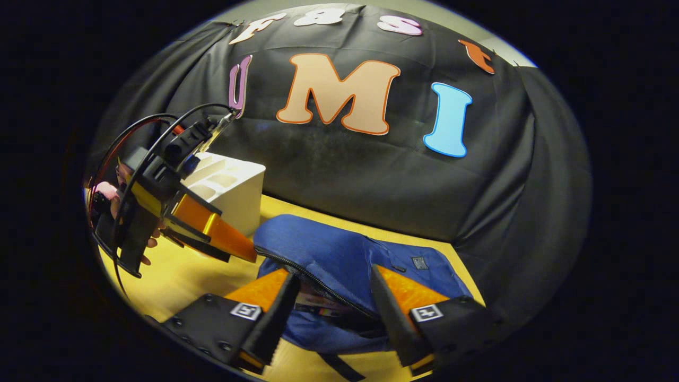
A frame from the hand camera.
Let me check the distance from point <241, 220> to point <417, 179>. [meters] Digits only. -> 0.525
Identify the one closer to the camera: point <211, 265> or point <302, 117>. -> point <211, 265>
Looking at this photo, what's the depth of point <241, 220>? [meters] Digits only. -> 0.339
